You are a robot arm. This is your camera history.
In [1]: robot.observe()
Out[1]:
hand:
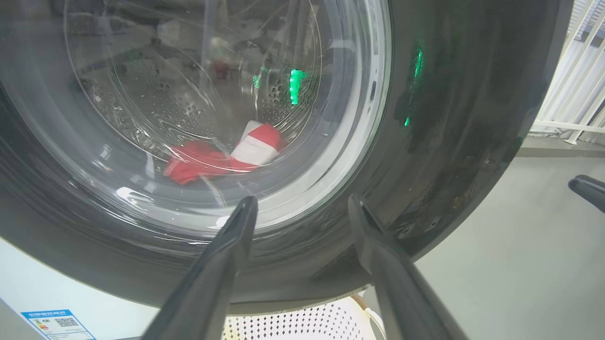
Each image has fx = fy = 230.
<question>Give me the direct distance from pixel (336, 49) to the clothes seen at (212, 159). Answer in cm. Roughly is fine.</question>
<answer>I'd say 22 centimetres.</answer>
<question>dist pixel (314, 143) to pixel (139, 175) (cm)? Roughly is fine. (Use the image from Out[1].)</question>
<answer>Around 22 centimetres.</answer>
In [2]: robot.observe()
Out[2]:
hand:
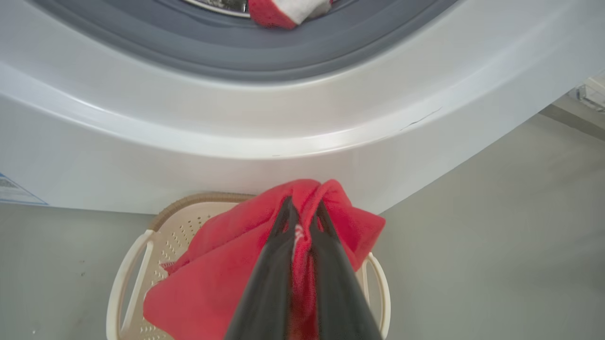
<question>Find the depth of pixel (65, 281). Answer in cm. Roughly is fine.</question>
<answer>Roughly 32 centimetres from the viewpoint.</answer>
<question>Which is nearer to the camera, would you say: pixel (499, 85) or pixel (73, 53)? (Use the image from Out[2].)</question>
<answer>Pixel (73, 53), I think.</answer>
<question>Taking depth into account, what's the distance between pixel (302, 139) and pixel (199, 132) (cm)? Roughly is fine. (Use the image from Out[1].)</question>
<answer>Just about 15 centimetres.</answer>
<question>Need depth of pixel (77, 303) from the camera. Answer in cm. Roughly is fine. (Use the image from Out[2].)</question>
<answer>31 centimetres, roughly.</answer>
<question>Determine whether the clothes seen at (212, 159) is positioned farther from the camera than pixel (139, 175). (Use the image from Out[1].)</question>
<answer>Yes</answer>
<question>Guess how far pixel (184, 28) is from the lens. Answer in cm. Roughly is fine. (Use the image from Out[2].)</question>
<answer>I'd estimate 17 centimetres.</answer>
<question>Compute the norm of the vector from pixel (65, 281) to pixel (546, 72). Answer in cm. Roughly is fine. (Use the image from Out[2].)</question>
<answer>Somewhere around 61 centimetres.</answer>
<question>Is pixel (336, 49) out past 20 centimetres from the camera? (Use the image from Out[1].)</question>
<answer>Yes</answer>
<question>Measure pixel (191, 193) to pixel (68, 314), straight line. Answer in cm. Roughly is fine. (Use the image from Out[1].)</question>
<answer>roughly 29 centimetres</answer>
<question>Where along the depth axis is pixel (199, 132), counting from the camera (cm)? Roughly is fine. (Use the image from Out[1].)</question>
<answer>Roughly 33 centimetres.</answer>
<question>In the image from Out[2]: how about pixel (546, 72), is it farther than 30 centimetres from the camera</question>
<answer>No</answer>
